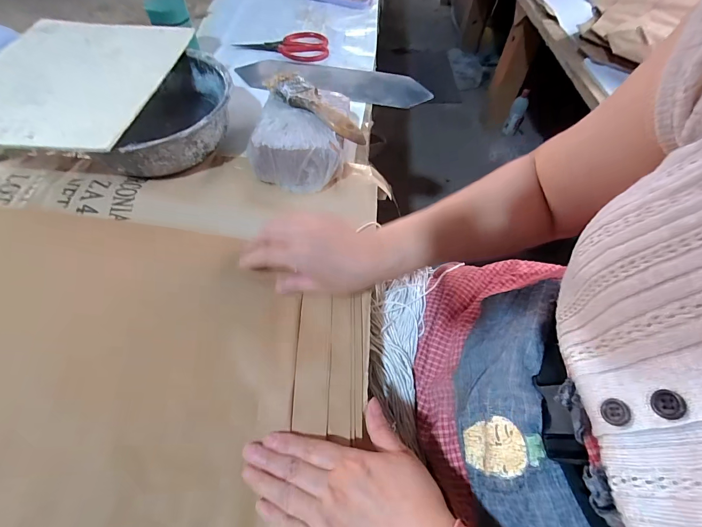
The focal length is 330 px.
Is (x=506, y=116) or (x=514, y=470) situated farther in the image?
(x=506, y=116)

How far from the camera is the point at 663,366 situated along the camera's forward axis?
160mm

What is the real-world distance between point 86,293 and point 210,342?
0.391ft

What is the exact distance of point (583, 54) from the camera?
906 millimetres

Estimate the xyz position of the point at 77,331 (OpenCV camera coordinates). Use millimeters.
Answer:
(-235, 59, 287)

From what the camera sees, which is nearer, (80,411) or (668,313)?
(668,313)

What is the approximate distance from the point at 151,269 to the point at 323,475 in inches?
9.64

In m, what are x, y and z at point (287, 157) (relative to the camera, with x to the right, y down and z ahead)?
(-0.077, -0.129, 0.404)

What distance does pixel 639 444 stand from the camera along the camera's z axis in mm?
163

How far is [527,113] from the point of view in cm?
144.8

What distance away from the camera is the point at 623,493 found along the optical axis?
0.546 ft

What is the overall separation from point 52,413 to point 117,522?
0.311 ft

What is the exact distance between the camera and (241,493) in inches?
9.90

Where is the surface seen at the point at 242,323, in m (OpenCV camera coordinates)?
(-0.105, 0.058, 0.324)

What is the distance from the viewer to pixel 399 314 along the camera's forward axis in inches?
16.52

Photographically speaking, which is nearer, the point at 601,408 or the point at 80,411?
the point at 601,408

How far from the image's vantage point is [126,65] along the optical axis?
452 millimetres

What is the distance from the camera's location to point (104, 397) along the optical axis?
10.49 inches

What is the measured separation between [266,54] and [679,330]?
2.389 feet

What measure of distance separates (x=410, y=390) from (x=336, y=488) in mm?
173

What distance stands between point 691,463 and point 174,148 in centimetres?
49.9

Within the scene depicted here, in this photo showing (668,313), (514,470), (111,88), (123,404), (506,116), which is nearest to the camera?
(668,313)

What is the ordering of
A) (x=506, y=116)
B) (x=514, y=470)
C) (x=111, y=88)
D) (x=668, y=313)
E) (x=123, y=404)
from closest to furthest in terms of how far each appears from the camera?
(x=668, y=313) < (x=514, y=470) < (x=123, y=404) < (x=111, y=88) < (x=506, y=116)
